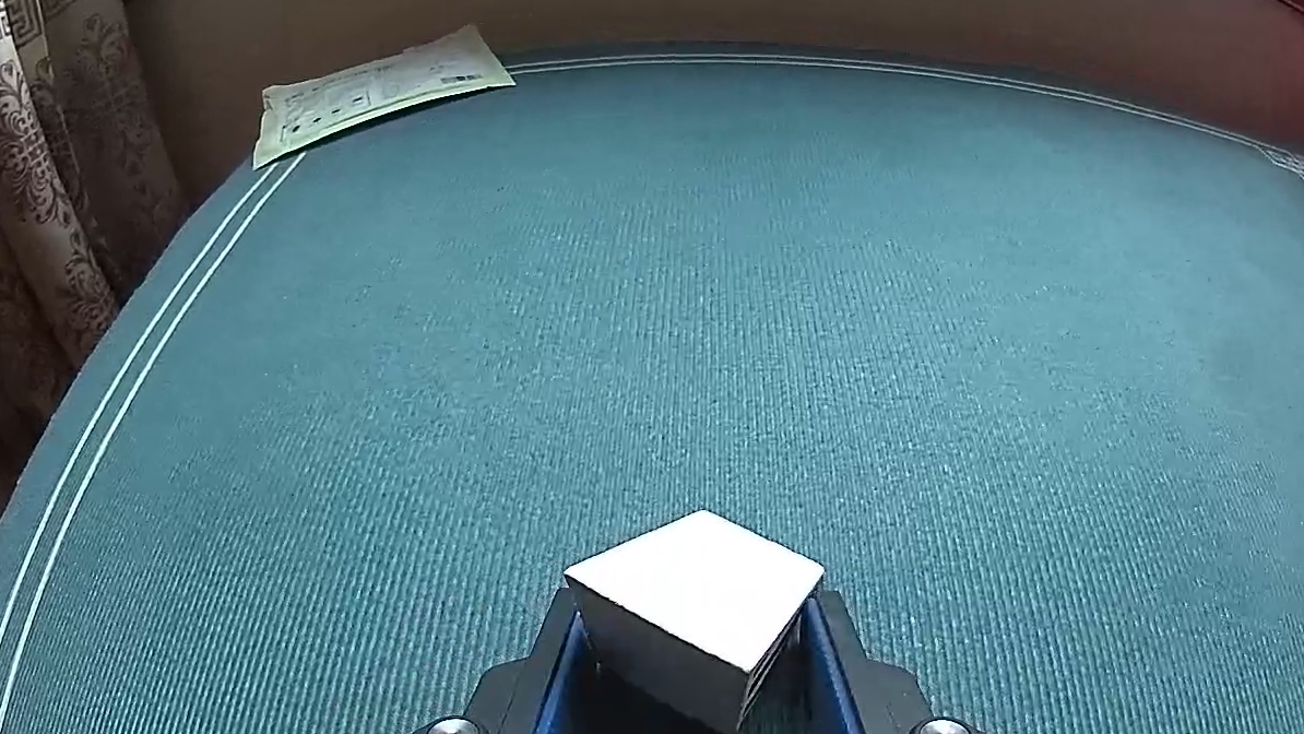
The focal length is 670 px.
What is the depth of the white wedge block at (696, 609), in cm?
10.1
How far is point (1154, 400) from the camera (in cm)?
17.0
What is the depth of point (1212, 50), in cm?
35.0
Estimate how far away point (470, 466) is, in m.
0.155
